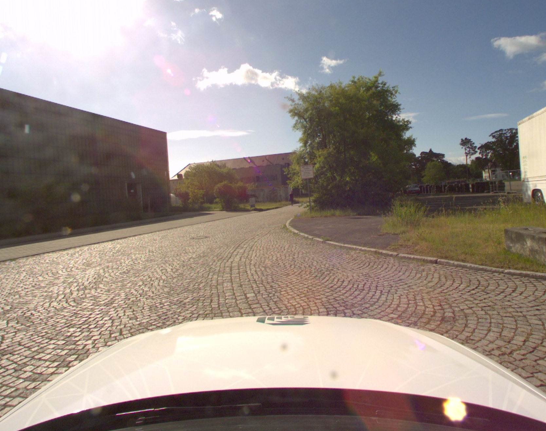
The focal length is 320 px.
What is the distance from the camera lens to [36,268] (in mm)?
8600

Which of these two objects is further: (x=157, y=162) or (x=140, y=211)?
(x=157, y=162)

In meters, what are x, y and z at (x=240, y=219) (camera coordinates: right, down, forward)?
(-2.15, 0.21, 21.40)

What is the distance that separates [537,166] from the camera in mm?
11416

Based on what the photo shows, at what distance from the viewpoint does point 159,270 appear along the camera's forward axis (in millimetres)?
7211

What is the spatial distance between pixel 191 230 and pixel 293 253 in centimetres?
900

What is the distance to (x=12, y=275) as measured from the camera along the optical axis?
7.77m

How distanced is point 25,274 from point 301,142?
16.7 m

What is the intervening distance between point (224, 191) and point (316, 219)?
19.2m

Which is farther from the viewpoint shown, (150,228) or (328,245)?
(150,228)

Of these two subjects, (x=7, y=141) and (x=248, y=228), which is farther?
(x=7, y=141)

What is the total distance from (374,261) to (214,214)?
23474 millimetres

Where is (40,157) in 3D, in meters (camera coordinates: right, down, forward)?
(-18.76, -4.68, 25.72)

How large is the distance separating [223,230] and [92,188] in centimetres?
2204

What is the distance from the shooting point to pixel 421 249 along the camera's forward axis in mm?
6811

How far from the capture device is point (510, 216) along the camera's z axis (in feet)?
31.7

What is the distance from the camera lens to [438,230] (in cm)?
849

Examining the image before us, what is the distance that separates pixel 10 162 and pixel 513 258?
3016 cm

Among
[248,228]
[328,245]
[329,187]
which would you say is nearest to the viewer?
[328,245]

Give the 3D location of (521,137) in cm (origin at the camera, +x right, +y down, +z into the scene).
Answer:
(1010, -314, 1257)

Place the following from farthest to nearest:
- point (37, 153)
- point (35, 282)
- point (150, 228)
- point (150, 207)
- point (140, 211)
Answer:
point (150, 207) → point (140, 211) → point (37, 153) → point (150, 228) → point (35, 282)

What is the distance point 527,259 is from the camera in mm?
5301

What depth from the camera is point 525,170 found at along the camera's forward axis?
12.5 meters
